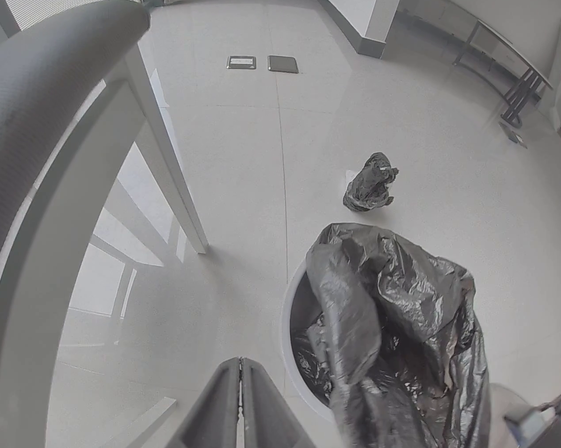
Q1. Camera-to-point at (239, 258) range in cm?
A1. about 48.4 cm

Q2. What depth would a depth sensor at the camera report for the point at (339, 136) in cm?
A2. about 70.3 cm

Q3. quick q: the point at (394, 80) under 200 cm from the cam?
A3. yes

Q4. Camera-to-point at (90, 187) range in cm?
A4. about 10.3 cm

Q5. Please tell me whether the point at (172, 58) or the point at (99, 308) is farther from the camera.
A5. the point at (172, 58)

Q6. How distant is the point at (172, 58) from the point at (339, 136) in cm?
A6. about 80.7 cm

